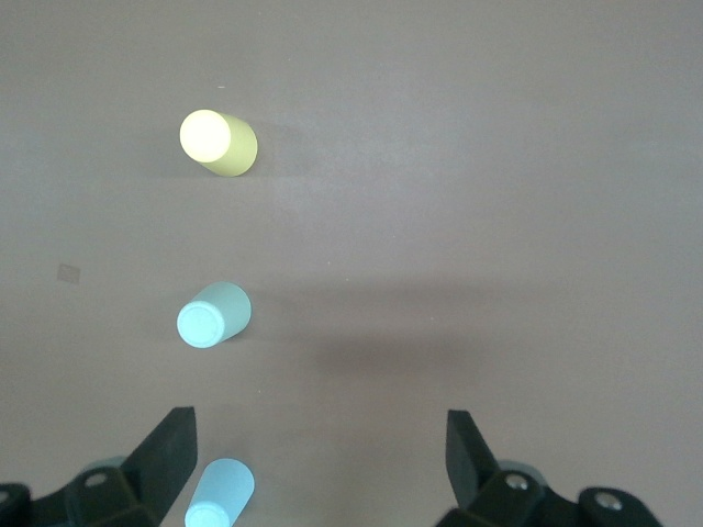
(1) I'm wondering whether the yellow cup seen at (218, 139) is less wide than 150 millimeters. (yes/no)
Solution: yes
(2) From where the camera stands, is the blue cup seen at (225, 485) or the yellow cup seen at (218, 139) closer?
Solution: The yellow cup.
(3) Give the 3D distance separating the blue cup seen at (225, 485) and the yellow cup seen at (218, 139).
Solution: Looks like 43.8 centimeters.
